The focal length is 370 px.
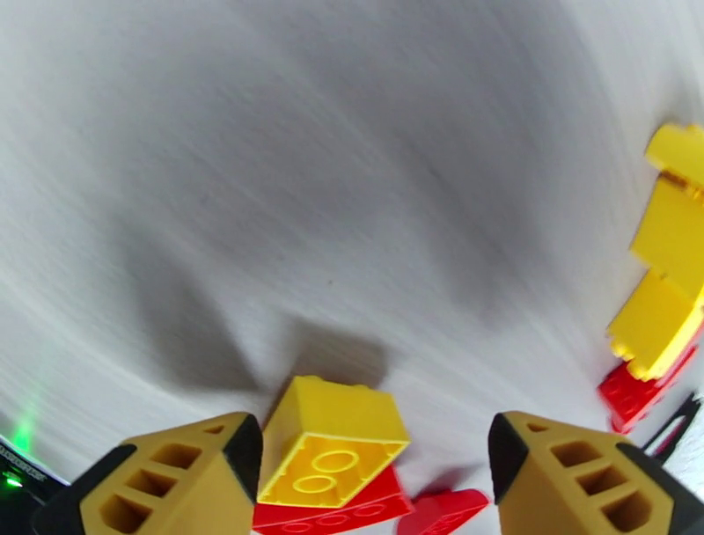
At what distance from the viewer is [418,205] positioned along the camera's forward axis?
0.275 feet

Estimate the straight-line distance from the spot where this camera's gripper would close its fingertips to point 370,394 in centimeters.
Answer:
1.8

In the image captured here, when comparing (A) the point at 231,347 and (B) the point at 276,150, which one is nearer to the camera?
(B) the point at 276,150

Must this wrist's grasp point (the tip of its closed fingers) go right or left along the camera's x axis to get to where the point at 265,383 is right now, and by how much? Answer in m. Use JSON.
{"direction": "left", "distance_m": 0.031}

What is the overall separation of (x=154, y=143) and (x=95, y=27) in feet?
0.102

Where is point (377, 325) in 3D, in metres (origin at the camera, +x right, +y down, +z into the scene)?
(0.004, 0.017, 0.099)

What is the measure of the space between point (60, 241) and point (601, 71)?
14.8cm

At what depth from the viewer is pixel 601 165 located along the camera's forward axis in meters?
0.092

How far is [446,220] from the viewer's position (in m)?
0.088

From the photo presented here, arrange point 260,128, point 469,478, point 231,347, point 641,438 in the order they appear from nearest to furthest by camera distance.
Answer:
point 260,128 → point 231,347 → point 469,478 → point 641,438

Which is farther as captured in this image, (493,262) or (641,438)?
(641,438)

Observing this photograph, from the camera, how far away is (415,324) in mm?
102

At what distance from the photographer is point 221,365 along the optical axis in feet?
0.305

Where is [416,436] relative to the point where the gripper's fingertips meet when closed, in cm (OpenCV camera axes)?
(1.9, 2.2, 4.4)

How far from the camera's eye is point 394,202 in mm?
82

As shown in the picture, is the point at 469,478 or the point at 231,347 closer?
the point at 231,347

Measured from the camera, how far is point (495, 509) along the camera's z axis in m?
0.244

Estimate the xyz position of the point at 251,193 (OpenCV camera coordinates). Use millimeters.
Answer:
(-23, -14, 73)

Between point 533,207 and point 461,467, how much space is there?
0.142 metres

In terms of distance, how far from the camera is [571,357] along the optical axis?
139 mm

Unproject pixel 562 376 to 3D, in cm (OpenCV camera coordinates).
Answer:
(9.2, 5.3, 14.5)

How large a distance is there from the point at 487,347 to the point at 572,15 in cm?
10.6

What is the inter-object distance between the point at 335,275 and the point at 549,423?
65mm

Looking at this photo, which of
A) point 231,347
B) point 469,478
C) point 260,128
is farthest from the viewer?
point 469,478

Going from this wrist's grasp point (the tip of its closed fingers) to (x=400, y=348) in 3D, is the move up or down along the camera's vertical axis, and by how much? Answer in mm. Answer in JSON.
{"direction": "up", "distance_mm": 23}

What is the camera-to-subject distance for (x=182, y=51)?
0.180 feet

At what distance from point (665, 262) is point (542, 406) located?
0.092 m
